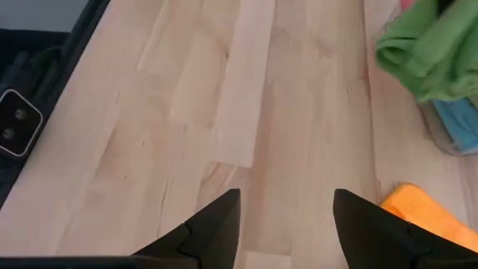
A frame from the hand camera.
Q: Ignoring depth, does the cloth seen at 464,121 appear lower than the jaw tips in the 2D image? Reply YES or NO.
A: NO
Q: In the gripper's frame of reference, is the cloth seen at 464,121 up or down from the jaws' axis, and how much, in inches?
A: 0.9 inches down
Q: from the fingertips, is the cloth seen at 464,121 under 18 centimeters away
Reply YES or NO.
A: NO
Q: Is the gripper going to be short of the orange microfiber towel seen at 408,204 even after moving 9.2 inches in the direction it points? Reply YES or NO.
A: NO
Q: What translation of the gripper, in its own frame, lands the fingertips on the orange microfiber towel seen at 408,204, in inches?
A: 5.3 inches right, then 3.7 inches down, then 5.9 inches forward
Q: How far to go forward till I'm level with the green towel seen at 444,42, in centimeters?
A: ~14.8 centimeters
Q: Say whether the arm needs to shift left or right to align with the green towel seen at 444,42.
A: right
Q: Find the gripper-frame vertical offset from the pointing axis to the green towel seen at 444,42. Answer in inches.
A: 2.5 inches up
